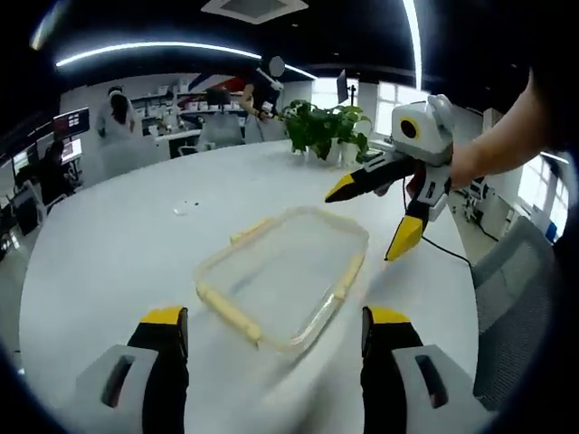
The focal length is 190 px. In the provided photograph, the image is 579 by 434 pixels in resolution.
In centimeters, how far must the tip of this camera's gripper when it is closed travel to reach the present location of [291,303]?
9.2

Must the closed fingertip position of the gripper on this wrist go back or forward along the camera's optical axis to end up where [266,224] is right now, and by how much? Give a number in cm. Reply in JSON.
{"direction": "forward", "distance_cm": 9.6}

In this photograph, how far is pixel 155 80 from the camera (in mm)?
2975

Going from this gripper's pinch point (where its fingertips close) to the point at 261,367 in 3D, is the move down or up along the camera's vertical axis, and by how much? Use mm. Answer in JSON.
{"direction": "down", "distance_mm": 83}

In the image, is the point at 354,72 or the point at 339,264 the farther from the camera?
the point at 354,72

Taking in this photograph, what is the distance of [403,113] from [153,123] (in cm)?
522.4

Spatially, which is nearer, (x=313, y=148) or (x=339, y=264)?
(x=339, y=264)

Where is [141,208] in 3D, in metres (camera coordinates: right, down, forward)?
(-0.348, -0.028, 0.376)

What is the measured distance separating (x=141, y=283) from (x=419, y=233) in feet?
1.088

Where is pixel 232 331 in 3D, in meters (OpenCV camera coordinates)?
(-0.052, 0.113, 0.166)

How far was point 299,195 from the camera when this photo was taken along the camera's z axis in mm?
471

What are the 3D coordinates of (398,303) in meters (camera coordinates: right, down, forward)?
(0.148, 0.108, 0.197)

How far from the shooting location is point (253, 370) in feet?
0.431

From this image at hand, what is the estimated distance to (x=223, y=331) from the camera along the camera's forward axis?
0.164 meters

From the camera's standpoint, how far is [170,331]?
0.230ft

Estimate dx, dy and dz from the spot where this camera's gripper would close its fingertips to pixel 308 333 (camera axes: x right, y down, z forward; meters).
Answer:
(0.019, 0.025, -0.013)

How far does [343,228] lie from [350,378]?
0.179 m

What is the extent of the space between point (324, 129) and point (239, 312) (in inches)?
27.07

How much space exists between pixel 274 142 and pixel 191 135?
2.213m

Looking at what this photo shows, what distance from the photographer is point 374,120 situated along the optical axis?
4.457 meters

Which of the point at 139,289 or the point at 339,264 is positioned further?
the point at 339,264

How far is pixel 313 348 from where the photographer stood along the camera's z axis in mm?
154

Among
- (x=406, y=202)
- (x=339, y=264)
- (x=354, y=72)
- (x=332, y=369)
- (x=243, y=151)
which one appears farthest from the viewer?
(x=354, y=72)

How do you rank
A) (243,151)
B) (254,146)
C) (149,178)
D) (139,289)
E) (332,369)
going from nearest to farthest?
1. (332,369)
2. (139,289)
3. (149,178)
4. (243,151)
5. (254,146)

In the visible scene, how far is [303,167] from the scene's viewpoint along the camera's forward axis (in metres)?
0.711

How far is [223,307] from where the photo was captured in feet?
0.382

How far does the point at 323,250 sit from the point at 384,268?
10.2cm
